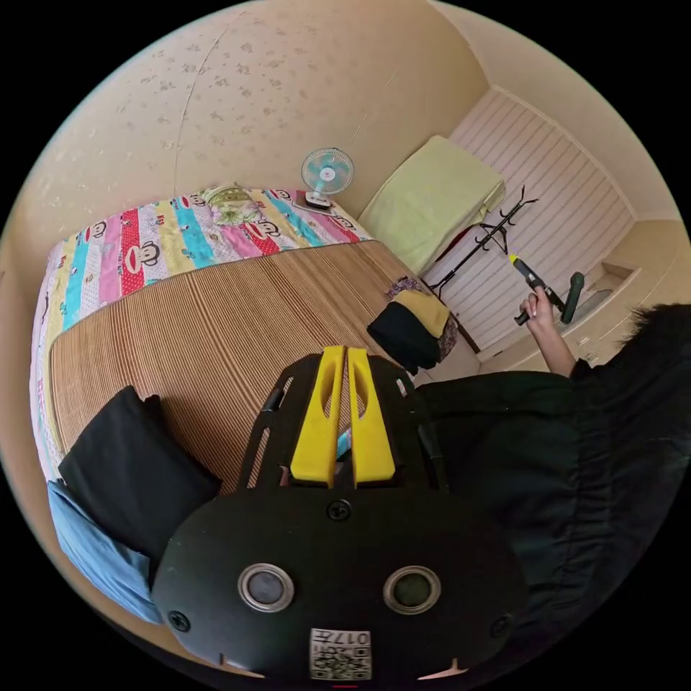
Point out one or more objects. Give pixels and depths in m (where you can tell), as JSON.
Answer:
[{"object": "bamboo mat", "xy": [207, 323]}, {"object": "folded black garment", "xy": [133, 469]}, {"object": "yellow garment", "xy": [425, 309], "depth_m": 1.185}]

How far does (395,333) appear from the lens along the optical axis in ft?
3.29
